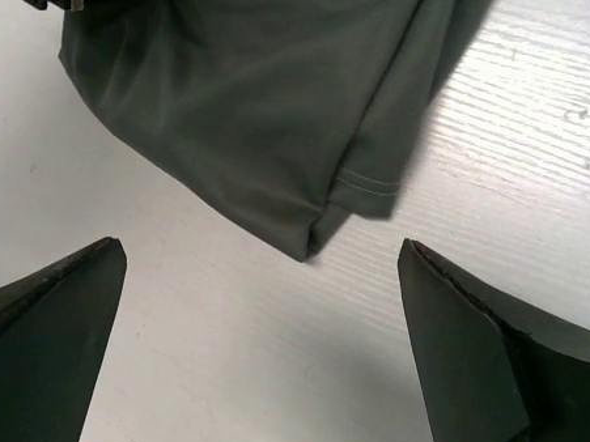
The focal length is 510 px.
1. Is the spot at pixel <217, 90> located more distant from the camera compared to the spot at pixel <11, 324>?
yes
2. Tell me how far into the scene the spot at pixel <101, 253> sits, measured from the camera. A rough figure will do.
0.13 meters
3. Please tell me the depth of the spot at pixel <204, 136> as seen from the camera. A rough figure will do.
0.28 meters
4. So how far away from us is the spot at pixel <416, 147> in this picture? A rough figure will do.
0.25 meters
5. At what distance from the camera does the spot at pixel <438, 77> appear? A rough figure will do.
0.25 meters
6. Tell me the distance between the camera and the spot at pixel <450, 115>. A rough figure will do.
0.25 meters
